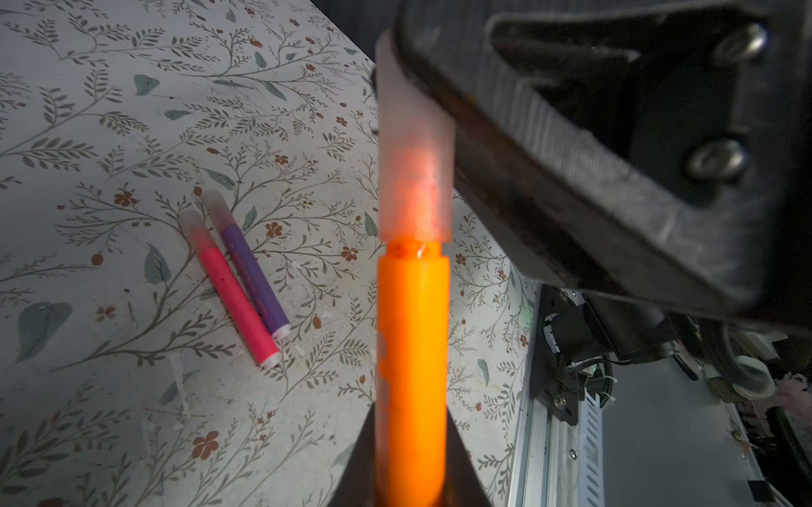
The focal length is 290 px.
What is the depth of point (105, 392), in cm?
16.6
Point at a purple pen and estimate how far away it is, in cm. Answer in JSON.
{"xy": [260, 293], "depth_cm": 22.6}
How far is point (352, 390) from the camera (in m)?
0.237
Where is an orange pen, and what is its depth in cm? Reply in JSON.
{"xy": [404, 428], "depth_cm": 5.3}
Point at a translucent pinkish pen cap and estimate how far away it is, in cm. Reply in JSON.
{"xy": [193, 226], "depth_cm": 22.4}
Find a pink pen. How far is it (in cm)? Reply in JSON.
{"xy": [260, 344], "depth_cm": 20.8}
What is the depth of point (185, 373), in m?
0.188
